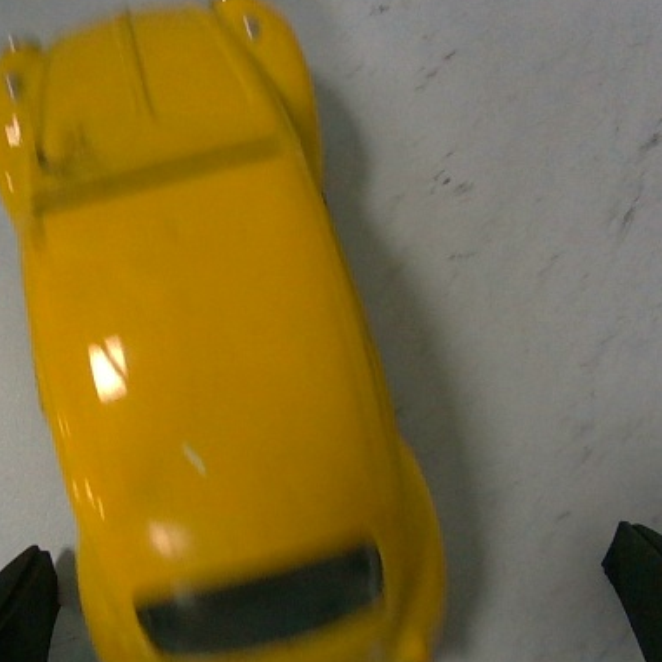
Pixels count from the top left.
The glossy yellow beetle toy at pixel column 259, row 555 has a depth from the camera of 0.075 m.
